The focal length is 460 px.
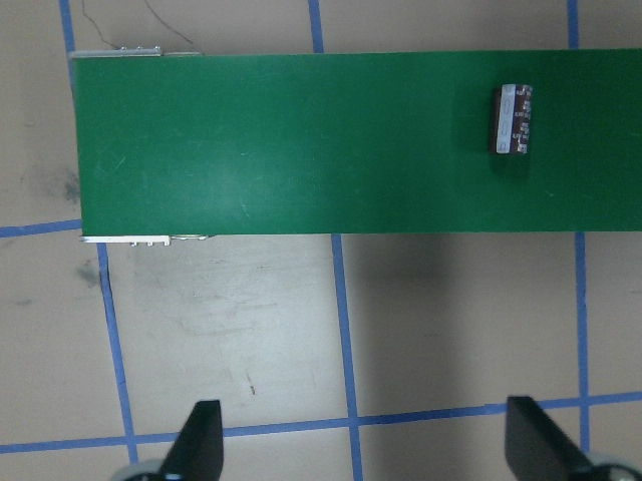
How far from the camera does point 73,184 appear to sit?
473 millimetres

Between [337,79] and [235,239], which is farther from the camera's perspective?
[235,239]

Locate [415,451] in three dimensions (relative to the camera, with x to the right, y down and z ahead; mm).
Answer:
(97, 227, 497)

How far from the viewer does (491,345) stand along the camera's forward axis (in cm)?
48.1

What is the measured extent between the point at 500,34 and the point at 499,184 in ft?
0.533

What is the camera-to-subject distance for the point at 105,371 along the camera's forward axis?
0.495m

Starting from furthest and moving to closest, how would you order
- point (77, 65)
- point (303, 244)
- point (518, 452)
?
point (303, 244) → point (77, 65) → point (518, 452)

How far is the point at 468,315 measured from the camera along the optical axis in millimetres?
478

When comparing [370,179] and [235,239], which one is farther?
[235,239]

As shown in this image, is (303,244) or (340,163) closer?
(340,163)

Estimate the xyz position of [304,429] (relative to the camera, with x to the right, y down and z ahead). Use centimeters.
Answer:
(-2.2, 20.4, 49.7)

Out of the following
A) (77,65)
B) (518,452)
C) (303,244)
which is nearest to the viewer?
(518,452)

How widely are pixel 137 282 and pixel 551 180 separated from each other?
40.8 centimetres

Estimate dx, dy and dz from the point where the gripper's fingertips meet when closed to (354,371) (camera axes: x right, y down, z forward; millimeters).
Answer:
(19, 80, 328)

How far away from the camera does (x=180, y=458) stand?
112 mm

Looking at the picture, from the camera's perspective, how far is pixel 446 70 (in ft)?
1.267

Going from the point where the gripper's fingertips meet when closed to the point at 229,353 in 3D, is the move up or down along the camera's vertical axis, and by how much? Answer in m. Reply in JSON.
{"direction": "down", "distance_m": 0.061}

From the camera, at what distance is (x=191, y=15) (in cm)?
45.1

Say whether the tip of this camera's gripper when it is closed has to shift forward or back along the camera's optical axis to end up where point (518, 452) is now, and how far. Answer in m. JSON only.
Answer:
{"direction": "back", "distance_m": 0.024}

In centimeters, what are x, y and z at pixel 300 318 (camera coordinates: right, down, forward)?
(-2.6, 8.2, 48.3)

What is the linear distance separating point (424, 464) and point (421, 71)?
15.70 inches

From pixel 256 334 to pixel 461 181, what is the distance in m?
0.257

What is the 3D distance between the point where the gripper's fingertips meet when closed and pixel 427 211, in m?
0.260

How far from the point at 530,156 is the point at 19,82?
49.2 centimetres

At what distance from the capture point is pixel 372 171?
39.4 centimetres

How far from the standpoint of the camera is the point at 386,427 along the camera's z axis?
1.622ft

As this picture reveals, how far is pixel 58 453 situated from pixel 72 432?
0.031 metres
